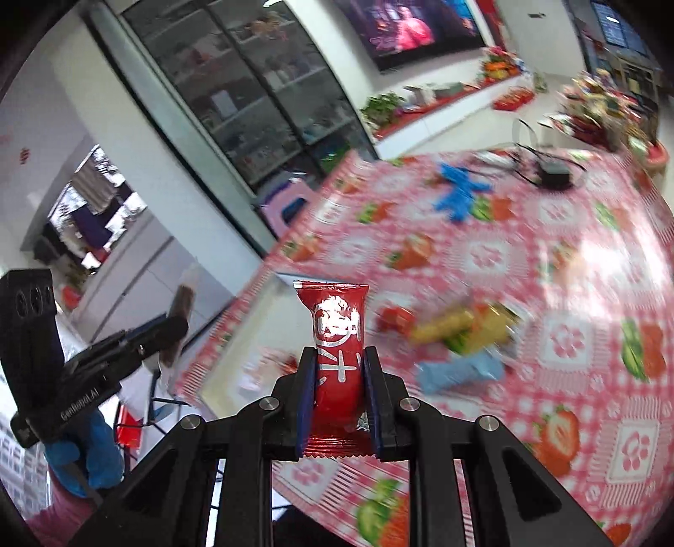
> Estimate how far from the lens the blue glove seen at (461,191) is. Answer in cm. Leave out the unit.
41.8
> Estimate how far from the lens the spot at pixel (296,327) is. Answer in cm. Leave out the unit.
42.1
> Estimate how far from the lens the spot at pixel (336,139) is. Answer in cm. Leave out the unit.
156.6
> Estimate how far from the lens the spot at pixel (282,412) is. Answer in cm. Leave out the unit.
7.6
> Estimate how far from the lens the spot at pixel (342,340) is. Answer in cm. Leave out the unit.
11.0
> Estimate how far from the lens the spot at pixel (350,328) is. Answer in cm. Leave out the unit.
11.3
